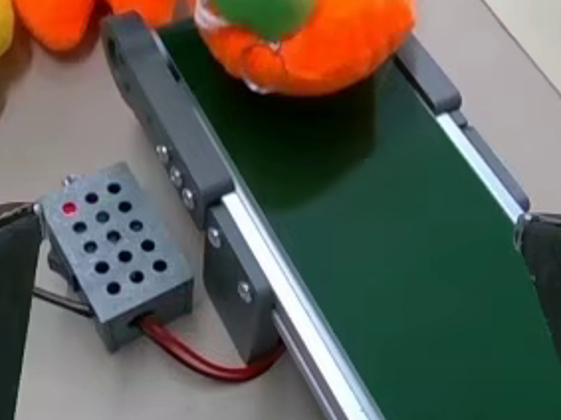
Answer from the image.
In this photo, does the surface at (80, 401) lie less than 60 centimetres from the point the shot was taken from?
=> Yep.
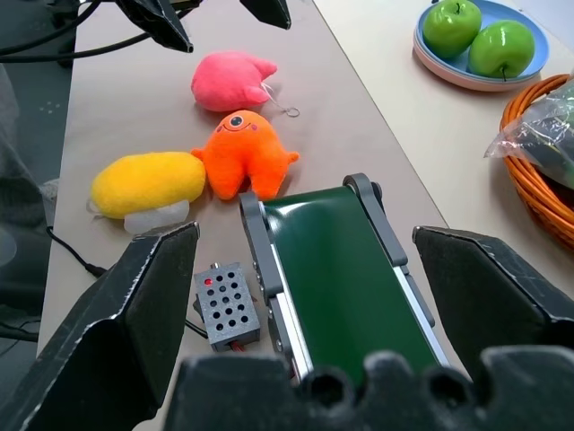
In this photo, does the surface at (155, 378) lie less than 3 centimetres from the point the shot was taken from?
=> Nope.
